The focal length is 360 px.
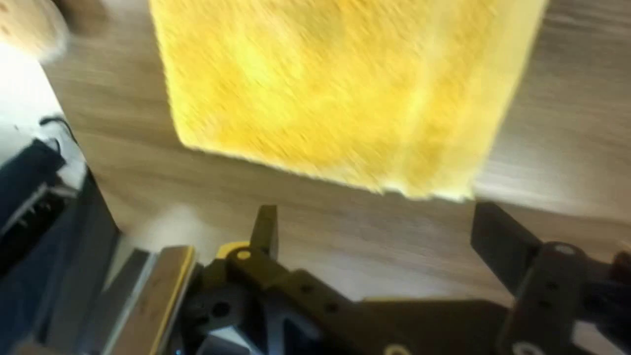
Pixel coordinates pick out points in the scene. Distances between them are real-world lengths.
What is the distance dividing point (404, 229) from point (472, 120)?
100 millimetres

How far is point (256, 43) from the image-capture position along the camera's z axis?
184 millimetres

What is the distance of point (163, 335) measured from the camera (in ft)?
0.266

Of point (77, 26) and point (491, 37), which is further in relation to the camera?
point (77, 26)

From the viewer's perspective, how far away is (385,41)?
0.556ft

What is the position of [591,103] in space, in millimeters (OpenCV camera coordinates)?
(131, -35, 171)

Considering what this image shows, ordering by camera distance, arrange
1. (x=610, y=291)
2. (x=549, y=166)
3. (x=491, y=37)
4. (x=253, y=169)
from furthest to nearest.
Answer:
(x=253, y=169) > (x=549, y=166) > (x=491, y=37) > (x=610, y=291)

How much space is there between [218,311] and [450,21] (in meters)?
0.148

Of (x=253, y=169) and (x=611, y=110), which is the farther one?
(x=253, y=169)

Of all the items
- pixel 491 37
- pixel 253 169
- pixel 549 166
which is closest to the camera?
pixel 491 37

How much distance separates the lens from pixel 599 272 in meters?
0.106

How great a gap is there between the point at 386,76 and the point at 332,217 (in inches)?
4.74

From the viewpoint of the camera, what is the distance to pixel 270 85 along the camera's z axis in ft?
0.648

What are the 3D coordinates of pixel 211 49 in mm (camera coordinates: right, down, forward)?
(-55, -68, 191)

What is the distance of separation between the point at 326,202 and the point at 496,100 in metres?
0.128

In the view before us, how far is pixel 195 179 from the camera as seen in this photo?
27.6 cm

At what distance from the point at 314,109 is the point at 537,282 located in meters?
0.139

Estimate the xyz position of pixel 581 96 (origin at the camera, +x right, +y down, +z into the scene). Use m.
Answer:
(0.125, -0.038, 0.170)

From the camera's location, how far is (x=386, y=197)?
0.793ft

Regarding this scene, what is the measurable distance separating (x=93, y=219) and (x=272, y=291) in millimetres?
293

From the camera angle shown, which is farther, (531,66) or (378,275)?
(378,275)

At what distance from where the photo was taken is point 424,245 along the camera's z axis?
26.4cm

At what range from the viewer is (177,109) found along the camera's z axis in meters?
0.219
